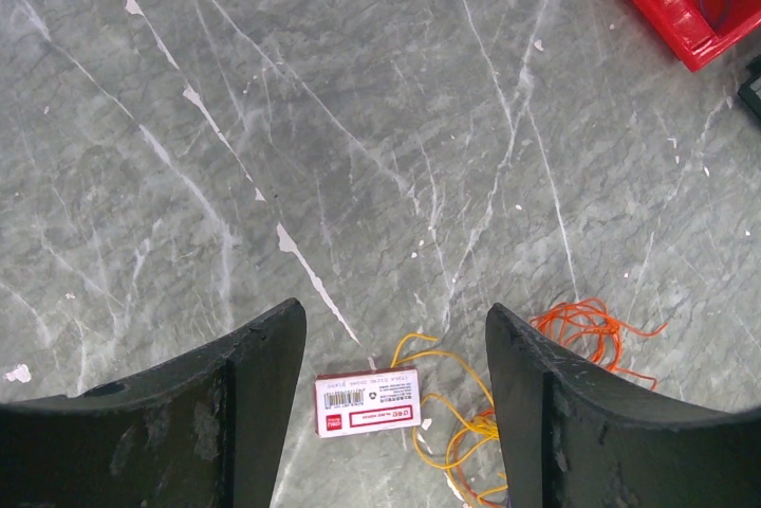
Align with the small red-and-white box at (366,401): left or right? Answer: left
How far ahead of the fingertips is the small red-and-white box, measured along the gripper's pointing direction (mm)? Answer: approximately 36mm
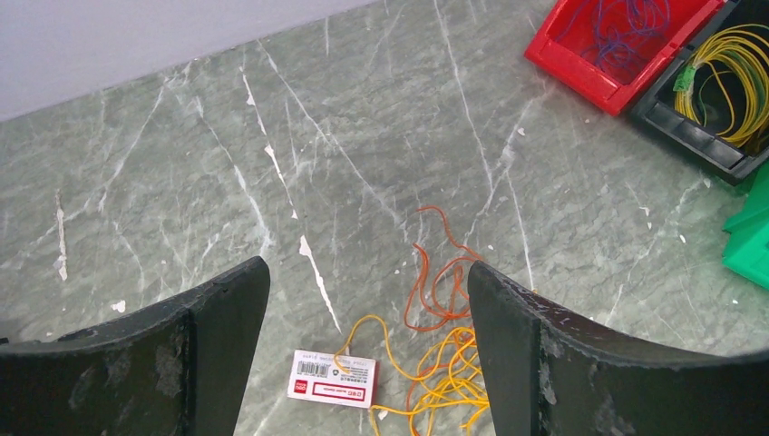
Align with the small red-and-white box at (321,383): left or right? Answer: left
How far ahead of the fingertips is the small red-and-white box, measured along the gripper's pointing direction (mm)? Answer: approximately 17mm
